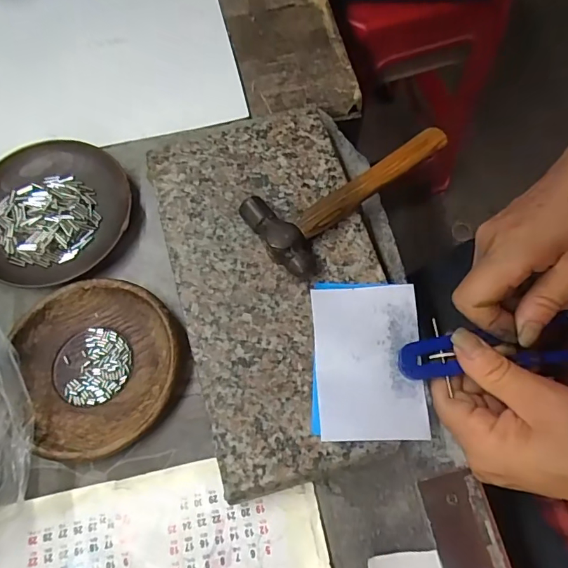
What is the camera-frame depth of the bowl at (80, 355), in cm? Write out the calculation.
Opposite edges: (94, 279), (94, 459)
Physical span across the view ~ 11.8 cm
Apparent span = 459 - 279 = 180 px
Focal length ~ 450 px
Distance from the camera = focal length * physical span / apparent span = 450 * 11.8 / 180 = 29.5 cm
